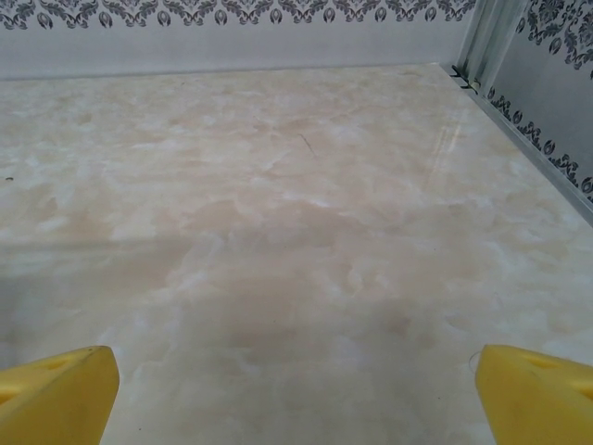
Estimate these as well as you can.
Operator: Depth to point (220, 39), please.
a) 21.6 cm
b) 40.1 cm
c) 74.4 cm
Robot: b
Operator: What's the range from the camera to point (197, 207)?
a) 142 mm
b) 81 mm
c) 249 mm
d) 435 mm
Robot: c
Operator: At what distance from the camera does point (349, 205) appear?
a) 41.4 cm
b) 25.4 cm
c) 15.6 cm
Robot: b
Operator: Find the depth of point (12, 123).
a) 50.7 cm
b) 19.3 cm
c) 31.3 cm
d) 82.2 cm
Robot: c
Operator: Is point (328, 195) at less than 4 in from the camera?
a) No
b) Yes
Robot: a
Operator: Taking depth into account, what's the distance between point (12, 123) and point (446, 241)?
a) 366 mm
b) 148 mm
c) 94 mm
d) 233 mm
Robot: a
